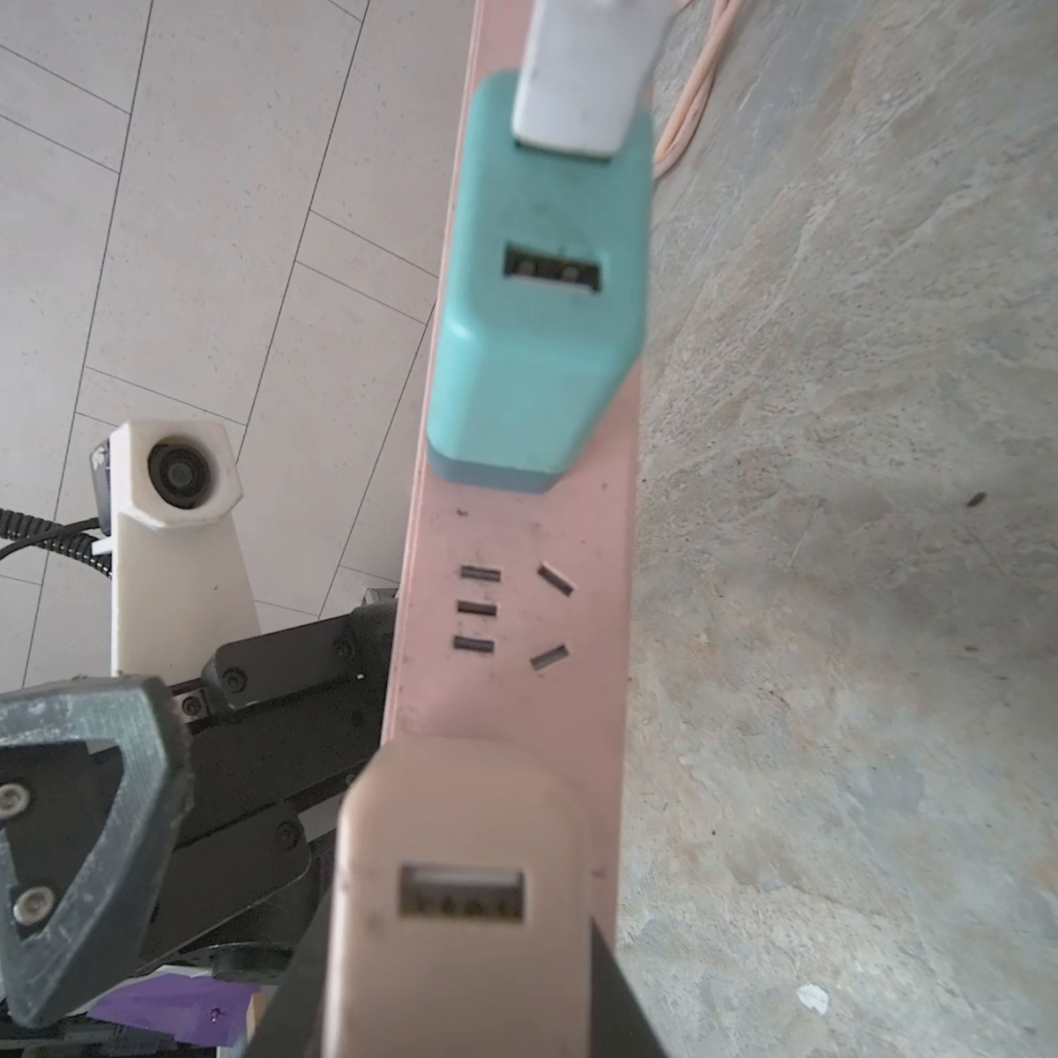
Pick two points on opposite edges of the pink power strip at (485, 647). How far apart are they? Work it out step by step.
True span ≈ 4.0 cm
Edges: (396, 643), (627, 655)
Apparent span = √((627 − 396)² + (655 − 643)²) = 231 px
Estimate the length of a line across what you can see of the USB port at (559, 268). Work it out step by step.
True span ≈ 1.2 cm
Edges: (505, 259), (600, 276)
Apparent span = √((600 − 505)² + (276 − 259)²) = 97 px
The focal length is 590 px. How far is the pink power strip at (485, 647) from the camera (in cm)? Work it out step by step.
Depth = focal length × true span ÷ apparent span = 590 × 4.0 ÷ 231 = 10.2 cm
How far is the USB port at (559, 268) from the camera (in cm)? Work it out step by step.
Depth = focal length × true span ÷ apparent span = 590 × 1.2 ÷ 97 = 7.3 cm
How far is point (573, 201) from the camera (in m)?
0.075
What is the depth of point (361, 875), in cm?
6.8
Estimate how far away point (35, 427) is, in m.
0.496
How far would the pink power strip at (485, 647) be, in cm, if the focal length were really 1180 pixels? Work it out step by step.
Depth = focal length × true span ÷ apparent span = 1180 × 4.0 ÷ 231 = 20.4 cm
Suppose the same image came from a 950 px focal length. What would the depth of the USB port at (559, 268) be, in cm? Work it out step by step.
Depth = focal length × true span ÷ apparent span = 950 × 1.2 ÷ 97 = 11.8 cm
